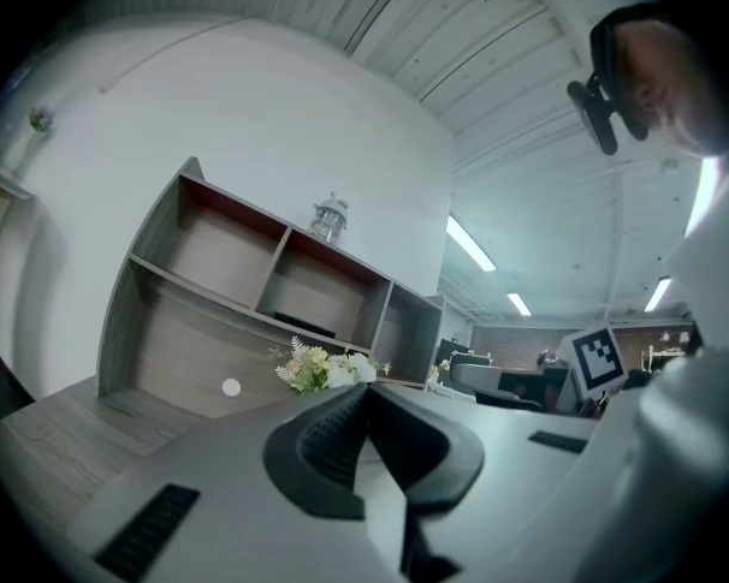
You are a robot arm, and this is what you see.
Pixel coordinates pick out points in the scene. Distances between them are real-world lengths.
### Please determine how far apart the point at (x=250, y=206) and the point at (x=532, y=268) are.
367.9 centimetres

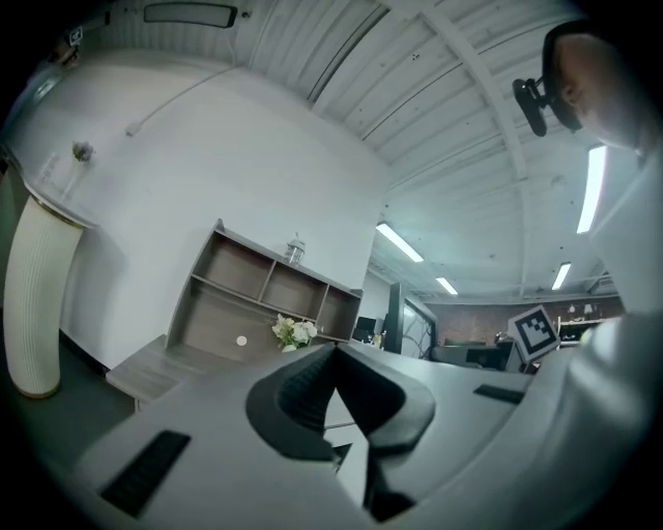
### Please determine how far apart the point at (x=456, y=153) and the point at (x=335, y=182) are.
143.4 centimetres

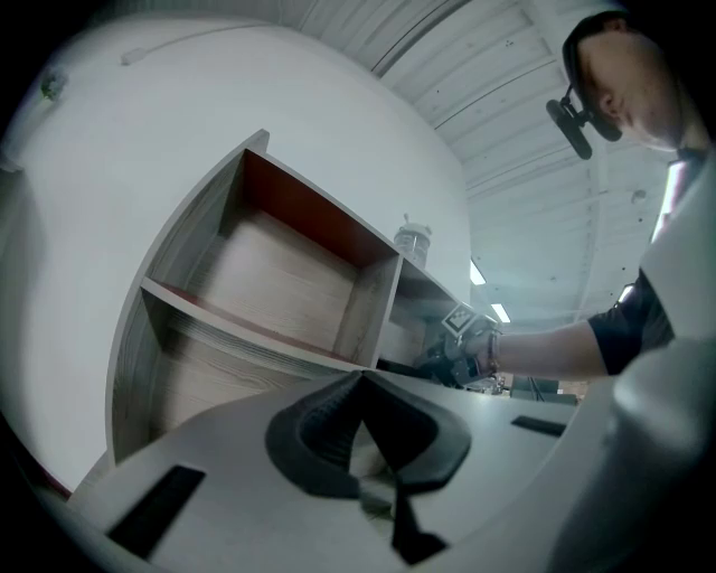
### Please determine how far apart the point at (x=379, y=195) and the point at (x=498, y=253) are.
267.5 centimetres

